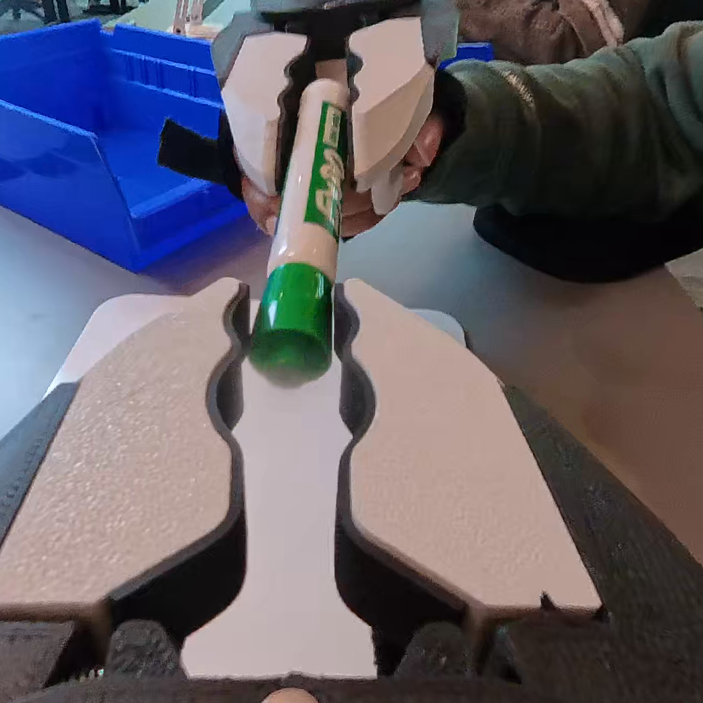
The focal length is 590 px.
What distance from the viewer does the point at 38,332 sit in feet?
1.115

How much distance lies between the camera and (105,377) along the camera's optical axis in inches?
3.65

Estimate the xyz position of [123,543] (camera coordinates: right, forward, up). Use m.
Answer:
(-0.027, 0.068, -0.023)

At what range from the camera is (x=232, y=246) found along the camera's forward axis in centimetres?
42.9

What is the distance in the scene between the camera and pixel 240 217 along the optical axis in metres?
0.464

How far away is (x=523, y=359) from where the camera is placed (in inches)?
13.85

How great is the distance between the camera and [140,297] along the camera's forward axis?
0.371 m

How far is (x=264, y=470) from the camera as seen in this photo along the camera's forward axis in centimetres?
27.5

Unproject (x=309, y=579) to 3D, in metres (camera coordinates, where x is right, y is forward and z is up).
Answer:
(-0.018, 0.236, -0.090)

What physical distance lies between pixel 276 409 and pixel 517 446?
0.228 metres

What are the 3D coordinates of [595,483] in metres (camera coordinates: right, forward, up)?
(0.032, 0.083, -0.017)

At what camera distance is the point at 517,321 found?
0.380m

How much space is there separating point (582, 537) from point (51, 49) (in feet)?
2.106

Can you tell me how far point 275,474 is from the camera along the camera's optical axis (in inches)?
10.78
